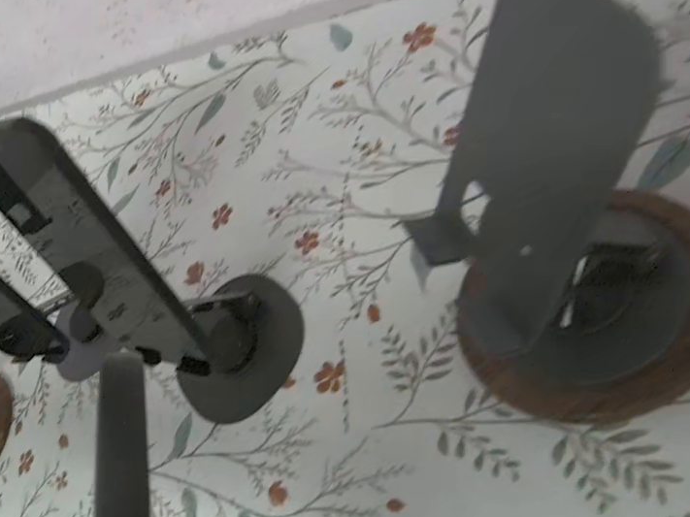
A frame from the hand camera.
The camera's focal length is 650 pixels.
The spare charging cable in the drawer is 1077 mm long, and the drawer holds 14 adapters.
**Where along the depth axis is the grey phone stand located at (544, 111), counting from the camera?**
218 mm

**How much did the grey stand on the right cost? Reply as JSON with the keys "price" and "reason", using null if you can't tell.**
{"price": null, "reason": "The price can't be told from the photo."}

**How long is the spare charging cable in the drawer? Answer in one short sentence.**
The spare charging cable is 1077 mm long.

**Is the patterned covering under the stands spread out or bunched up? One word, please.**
Spread

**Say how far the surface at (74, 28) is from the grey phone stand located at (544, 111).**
504 mm

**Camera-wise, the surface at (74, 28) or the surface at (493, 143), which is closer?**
The surface at (493, 143)

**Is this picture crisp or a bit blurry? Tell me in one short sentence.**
The picture is a bit blurry.

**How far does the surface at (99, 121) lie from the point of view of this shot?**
559 mm

